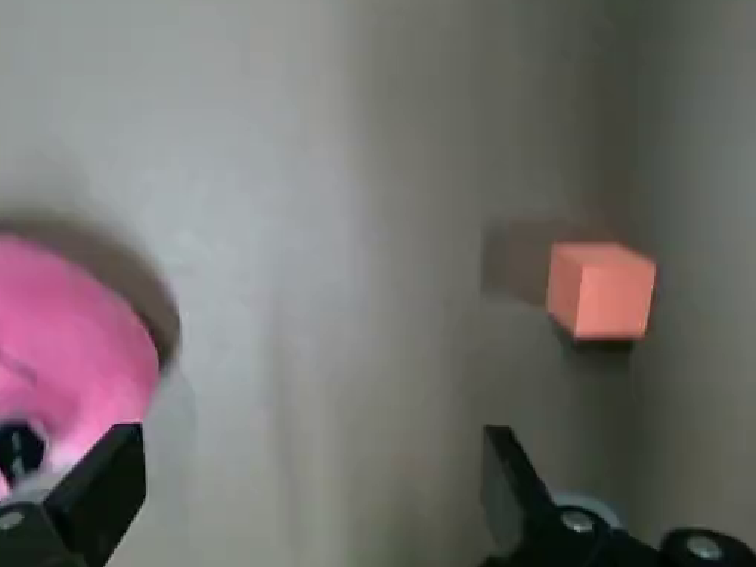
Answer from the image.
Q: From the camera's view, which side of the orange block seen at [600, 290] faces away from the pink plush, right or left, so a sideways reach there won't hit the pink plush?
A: right
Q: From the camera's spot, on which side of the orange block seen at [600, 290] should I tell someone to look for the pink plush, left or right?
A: left
